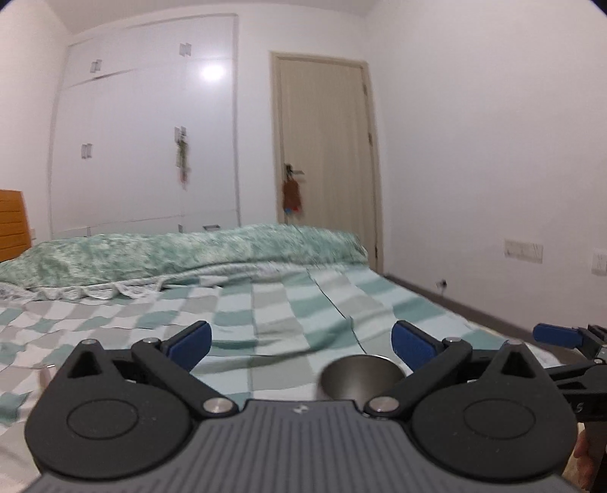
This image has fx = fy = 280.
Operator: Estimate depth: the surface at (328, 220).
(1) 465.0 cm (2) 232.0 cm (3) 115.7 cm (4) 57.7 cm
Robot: (2)
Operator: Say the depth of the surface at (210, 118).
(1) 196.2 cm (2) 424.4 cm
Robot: (1)
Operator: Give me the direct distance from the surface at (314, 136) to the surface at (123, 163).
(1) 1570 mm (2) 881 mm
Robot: (1)
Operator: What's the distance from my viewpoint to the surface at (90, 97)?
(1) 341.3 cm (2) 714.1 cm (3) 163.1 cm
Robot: (3)
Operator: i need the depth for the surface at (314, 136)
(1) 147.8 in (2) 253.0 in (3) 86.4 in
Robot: (3)
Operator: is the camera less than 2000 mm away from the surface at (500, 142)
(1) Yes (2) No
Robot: (1)
